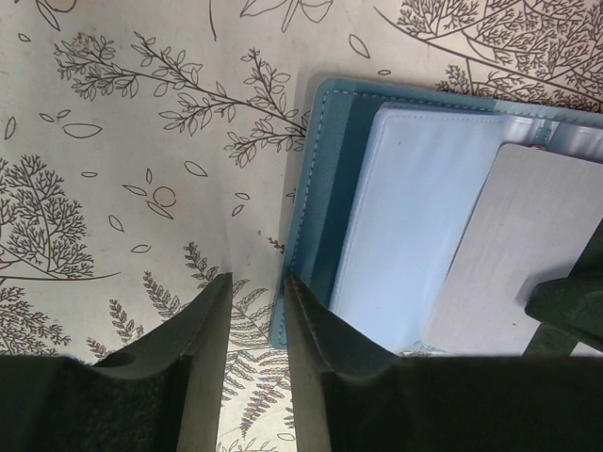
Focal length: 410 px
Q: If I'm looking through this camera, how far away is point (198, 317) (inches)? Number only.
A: 3.8
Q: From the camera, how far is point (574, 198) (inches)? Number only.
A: 5.4
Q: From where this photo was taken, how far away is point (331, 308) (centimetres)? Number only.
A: 14.8
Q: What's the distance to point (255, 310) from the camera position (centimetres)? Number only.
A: 15.6
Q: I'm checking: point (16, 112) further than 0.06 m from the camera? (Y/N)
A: Y
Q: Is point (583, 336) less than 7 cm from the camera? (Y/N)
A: N
